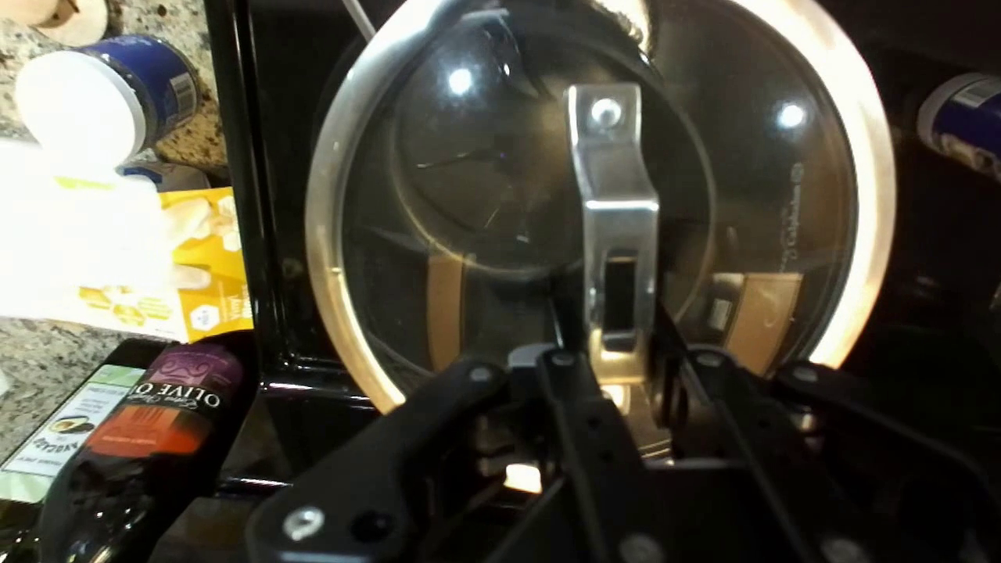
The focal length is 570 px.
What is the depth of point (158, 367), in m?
0.440
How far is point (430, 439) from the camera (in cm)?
10.1
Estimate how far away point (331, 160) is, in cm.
16.4
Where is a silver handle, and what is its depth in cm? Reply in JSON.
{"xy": [620, 200], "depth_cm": 12.7}
